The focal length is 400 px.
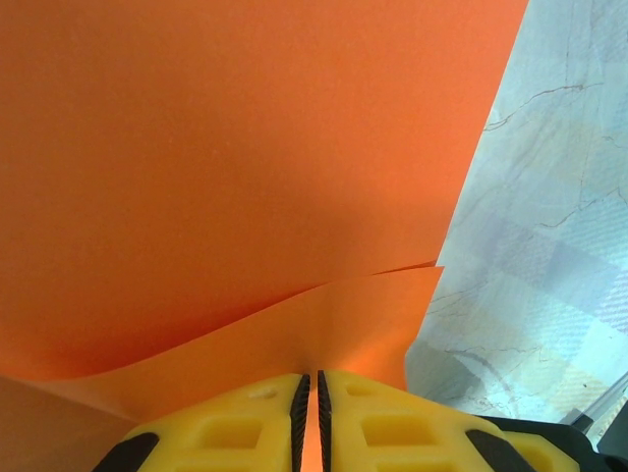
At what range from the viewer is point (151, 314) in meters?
0.061

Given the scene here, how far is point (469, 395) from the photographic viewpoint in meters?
0.171

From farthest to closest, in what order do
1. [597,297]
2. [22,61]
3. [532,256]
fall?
1. [597,297]
2. [532,256]
3. [22,61]

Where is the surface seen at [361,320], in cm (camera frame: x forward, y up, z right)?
(9.6, -2.0, 1.1)

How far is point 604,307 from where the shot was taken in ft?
0.853

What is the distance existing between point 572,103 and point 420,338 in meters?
0.081

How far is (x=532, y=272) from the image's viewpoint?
0.154m

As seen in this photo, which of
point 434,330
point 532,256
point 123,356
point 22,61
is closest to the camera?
point 22,61

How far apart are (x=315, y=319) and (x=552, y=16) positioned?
3.44 inches

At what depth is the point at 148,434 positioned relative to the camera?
0.062 meters

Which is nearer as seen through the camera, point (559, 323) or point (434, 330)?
point (434, 330)

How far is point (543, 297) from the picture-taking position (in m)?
0.174

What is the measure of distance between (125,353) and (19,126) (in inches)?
1.40

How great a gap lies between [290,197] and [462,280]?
0.245 ft

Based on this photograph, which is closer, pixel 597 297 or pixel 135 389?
pixel 135 389

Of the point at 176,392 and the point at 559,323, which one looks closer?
the point at 176,392

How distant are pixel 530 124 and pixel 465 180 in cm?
2.7

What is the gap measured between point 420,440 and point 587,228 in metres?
0.149

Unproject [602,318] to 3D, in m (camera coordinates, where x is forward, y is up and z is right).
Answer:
(0.272, -0.056, 0.195)

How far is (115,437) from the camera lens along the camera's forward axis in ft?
0.218

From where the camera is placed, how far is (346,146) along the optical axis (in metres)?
0.070

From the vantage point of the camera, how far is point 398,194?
84 mm

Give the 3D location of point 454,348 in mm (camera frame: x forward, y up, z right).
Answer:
(139, -39, 49)
